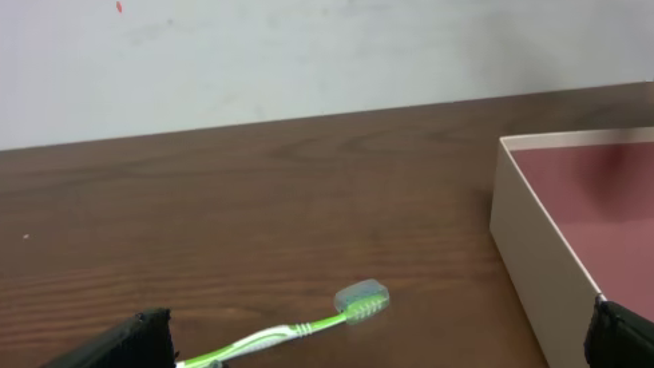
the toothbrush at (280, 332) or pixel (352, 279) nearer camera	the toothbrush at (280, 332)
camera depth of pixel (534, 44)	58 cm
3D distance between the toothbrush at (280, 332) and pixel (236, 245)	12 cm
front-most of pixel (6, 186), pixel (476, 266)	pixel (476, 266)
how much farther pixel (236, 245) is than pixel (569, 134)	8 cm
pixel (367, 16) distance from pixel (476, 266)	36 cm
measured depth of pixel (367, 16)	55 cm
